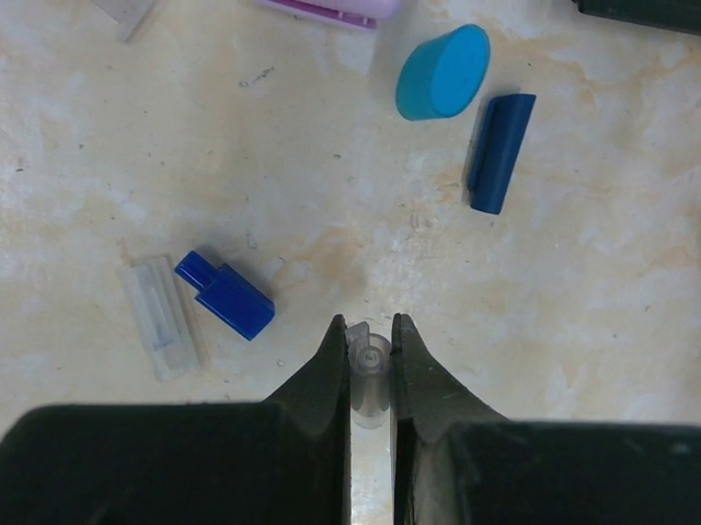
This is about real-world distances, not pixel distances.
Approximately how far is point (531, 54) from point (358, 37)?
2.40 inches

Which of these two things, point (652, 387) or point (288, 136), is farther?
point (652, 387)

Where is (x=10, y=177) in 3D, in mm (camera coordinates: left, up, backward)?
(99, 25, -142)

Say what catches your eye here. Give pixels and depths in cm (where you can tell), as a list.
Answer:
- dark blue cap [501,151]: 15.7 cm
- light blue cap [443,72]: 12.7 cm
- small clear cap [370,365]

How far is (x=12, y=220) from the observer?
146mm

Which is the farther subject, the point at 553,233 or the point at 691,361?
the point at 691,361

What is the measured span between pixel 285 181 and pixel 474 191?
0.07 meters

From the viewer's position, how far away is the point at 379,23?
0.487 feet

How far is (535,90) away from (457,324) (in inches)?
3.56

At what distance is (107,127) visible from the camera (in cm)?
14.3

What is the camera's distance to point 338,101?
0.501ft

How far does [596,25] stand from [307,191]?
0.12 metres

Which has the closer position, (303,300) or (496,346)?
(303,300)

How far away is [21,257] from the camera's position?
14.9 centimetres

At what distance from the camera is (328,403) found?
80mm

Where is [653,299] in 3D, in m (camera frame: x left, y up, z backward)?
(-0.132, -0.016, -0.197)

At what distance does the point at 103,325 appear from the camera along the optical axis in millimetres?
159

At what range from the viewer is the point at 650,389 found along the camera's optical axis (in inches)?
8.31
